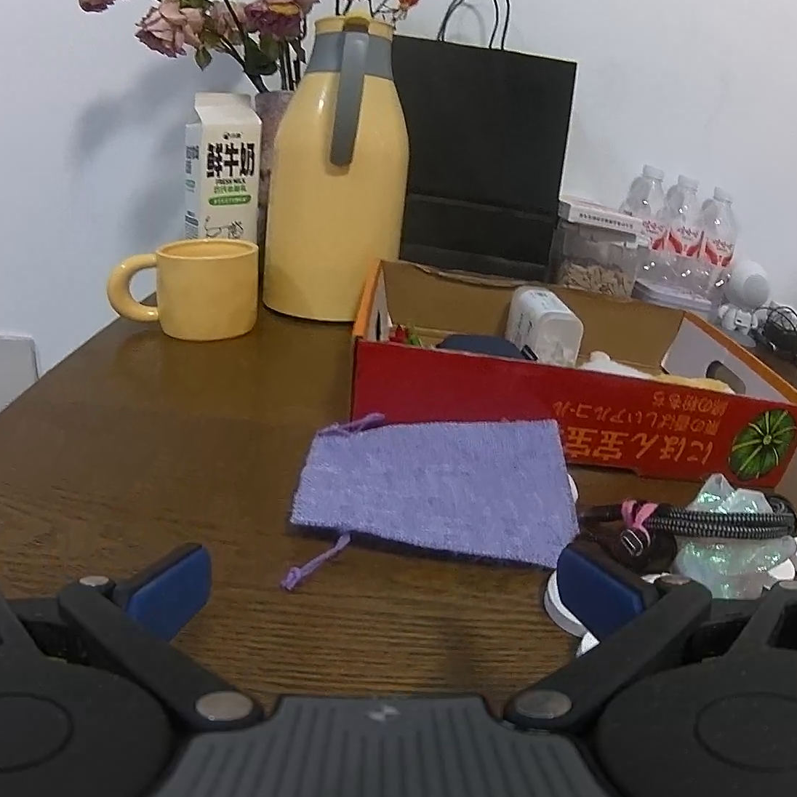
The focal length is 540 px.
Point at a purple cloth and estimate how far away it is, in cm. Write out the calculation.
Pixel: (487, 491)
Edge pixels: (307, 458), (572, 497)
Size in the image = √((572 - 307)² + (497 - 458)²) = 268 px
Physical size ≈ 14.1 cm
Distance = focal length · physical size / size in the image = 540 · 14.1 / 268 = 28.4 cm
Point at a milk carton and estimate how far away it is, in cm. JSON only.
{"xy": [225, 126], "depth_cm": 51.8}
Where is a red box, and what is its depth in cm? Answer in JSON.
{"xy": [652, 428], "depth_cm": 30.9}
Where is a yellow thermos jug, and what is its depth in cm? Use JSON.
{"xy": [342, 142], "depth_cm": 43.0}
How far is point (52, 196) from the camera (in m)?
0.708
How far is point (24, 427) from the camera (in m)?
0.307
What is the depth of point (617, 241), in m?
0.588
